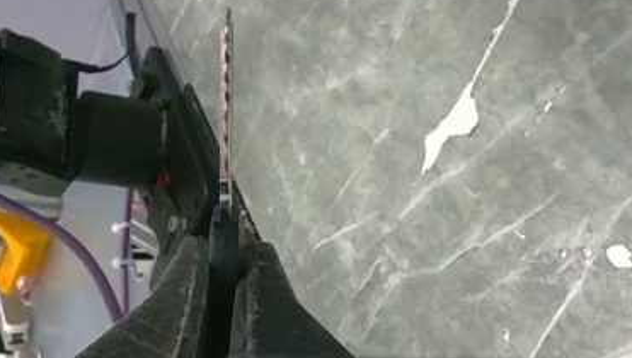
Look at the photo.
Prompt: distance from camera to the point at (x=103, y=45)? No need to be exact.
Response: 0.75 m

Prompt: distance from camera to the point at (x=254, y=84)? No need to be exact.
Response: 0.42 m

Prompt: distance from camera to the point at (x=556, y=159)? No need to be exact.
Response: 0.23 m

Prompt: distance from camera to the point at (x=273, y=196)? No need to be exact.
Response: 0.38 m

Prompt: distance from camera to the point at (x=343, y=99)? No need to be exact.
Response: 0.33 m

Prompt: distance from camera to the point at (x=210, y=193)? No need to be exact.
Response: 0.44 m

